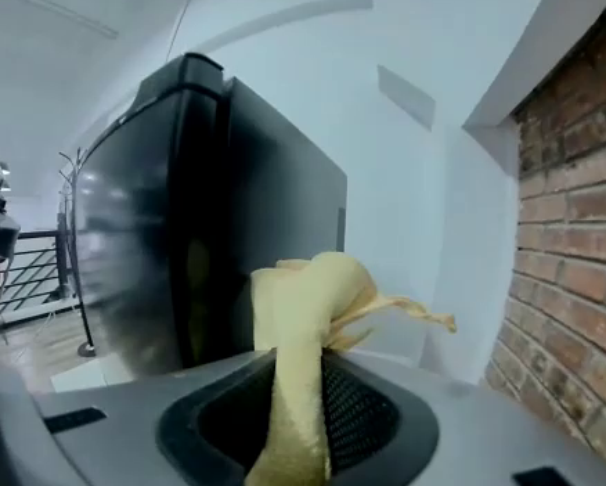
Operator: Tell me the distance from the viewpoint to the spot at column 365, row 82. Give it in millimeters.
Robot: 667 mm, roughly.
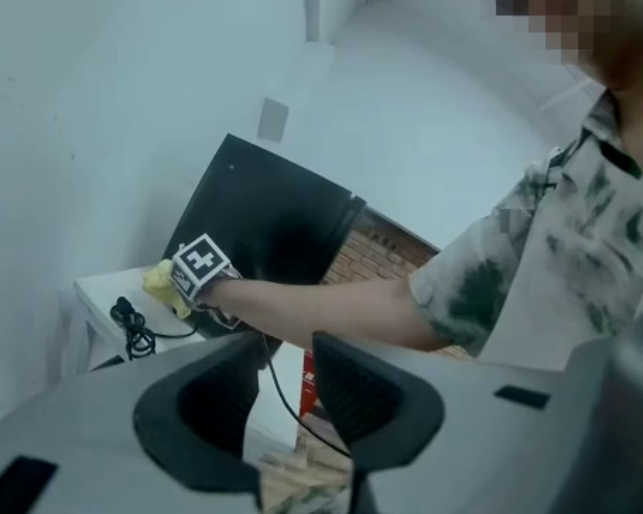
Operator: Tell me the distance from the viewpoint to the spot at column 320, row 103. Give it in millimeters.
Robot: 1121 mm, roughly.
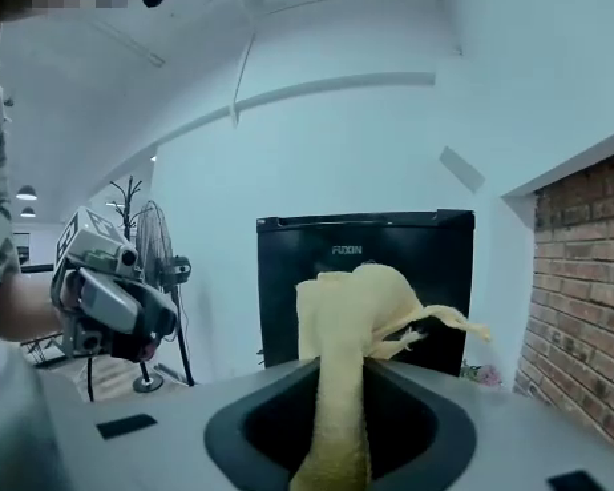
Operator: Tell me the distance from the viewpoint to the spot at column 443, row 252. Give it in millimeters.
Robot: 265 mm, roughly.
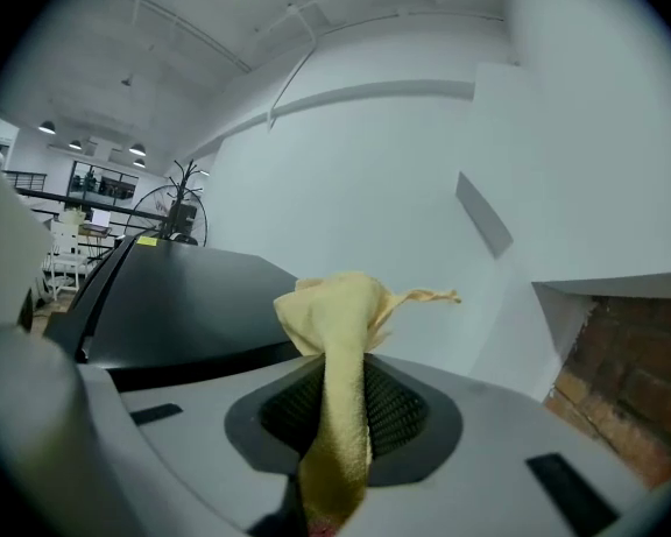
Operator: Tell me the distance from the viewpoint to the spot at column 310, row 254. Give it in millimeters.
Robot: 753 mm, roughly.
